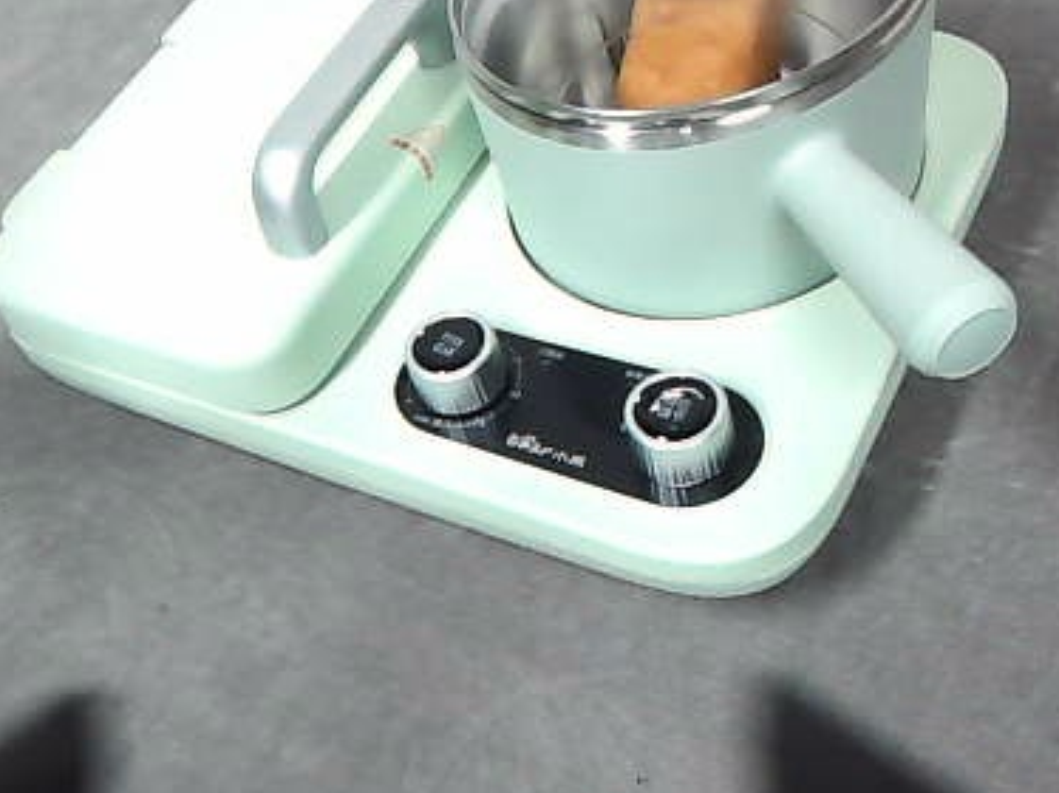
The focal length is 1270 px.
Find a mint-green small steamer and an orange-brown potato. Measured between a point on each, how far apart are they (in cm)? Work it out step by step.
Mint-green small steamer: at (717, 208), depth ~ 40.1 cm
Orange-brown potato: at (703, 41), depth ~ 41.3 cm
Difference across the image ~ 5.6 cm
Depth difference = 41.3 - 40.1 = 1.2 cm
Total distance = sqrt(difference across the image**2 + depth difference**2) = sqrt(5.6**2 + 1.2**2) = 5.7 cm
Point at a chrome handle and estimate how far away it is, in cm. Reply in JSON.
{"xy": [409, 12], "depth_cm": 48.3}
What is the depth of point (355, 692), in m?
0.455
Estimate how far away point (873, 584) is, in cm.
42.7
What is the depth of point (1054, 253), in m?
0.488
